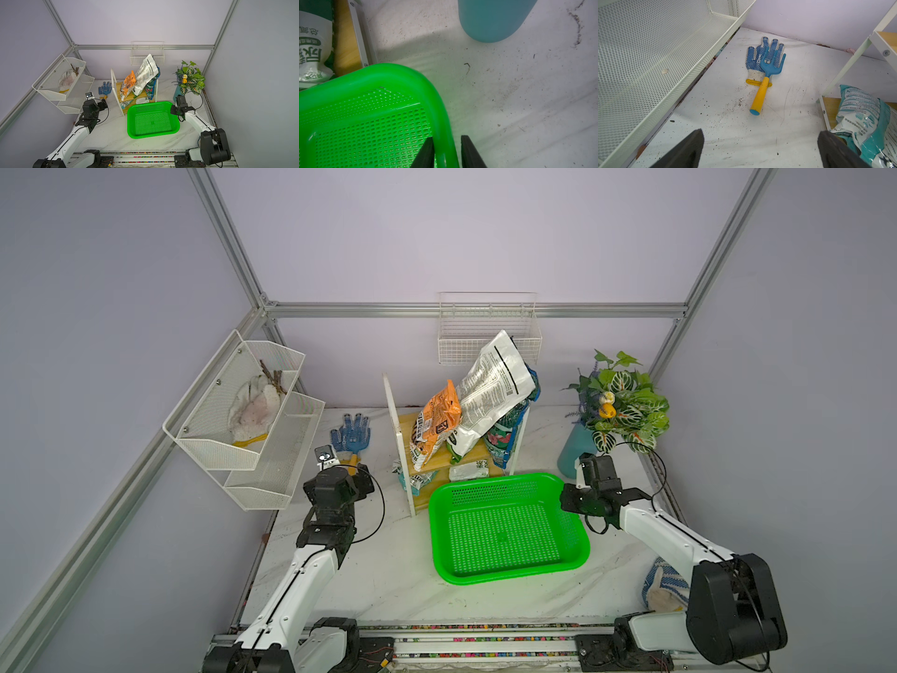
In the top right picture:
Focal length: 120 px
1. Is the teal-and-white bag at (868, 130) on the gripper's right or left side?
right
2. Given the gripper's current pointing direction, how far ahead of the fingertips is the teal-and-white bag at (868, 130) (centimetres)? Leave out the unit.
6
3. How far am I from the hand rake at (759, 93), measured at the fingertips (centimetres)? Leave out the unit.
22
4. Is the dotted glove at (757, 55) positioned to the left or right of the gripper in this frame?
left
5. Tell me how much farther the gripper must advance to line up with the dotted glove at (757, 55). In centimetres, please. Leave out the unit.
33
